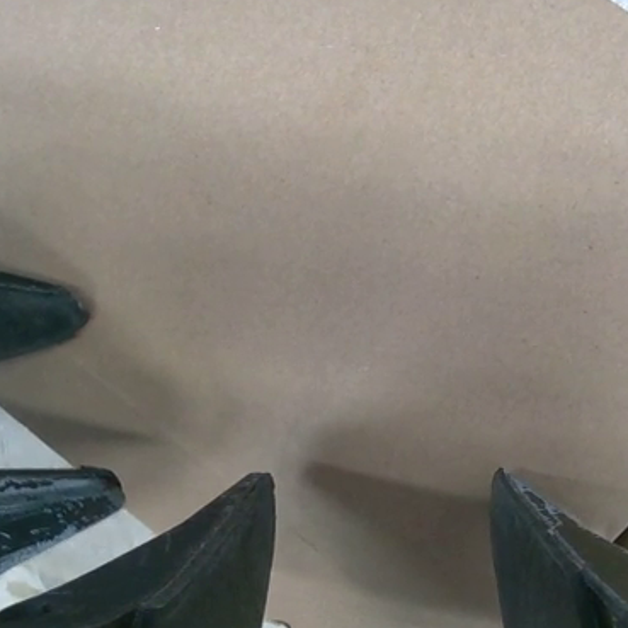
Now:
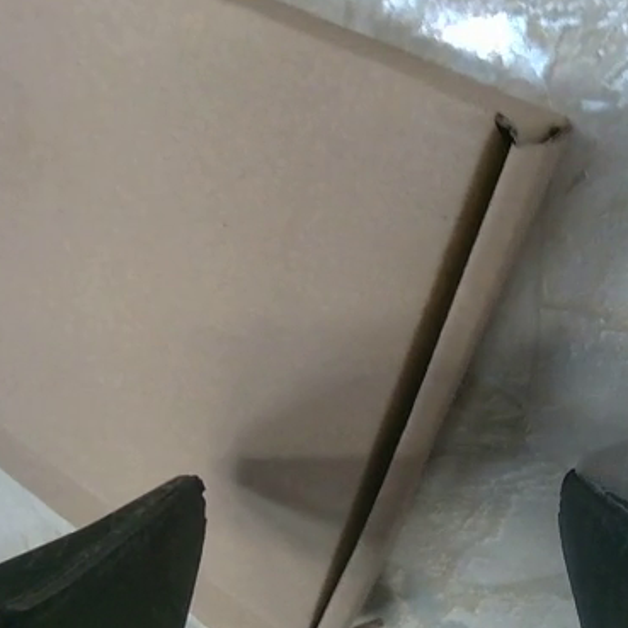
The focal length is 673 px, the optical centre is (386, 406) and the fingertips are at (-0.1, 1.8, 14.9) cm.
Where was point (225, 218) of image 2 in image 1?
[594, 241]
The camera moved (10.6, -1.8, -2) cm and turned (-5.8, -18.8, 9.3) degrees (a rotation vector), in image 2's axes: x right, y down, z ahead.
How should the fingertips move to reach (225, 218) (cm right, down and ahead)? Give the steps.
Match in image 1: (594, 241)
Lens distortion: small
Without the rotation = (594, 241) rotated by (5.8, 18.8, -9.3) degrees = (843, 71)
Shift in x = 843 - 225 = 618 px
Pixels from centre = 843 - 386 = 457 px
Depth = (focal length * move right - pixels from centre * move ahead) / shift = (673 * 10.6 - 457 * (-2)) / 618 = (7133.8 - (-914)) / 618 = 8047.8 / 618 = 13.0 cm
Right of the camera = (x - centre x) * depth / focal length = (225 - 386) * 13.0 / 673 = -3.1 cm
Down from the camera = (y - centre y) * depth / focal length = (218 - 406) * 13.0 / 673 = -3.6 cm
From the fingertips = (right, down, depth) - fingertips = (-3.1, -3.6, 13.0) - (-0.1, 1.8, 14.9) = (-3.0, -5.4, -1.9) cm
Would the fingertips close on that exact spot? no
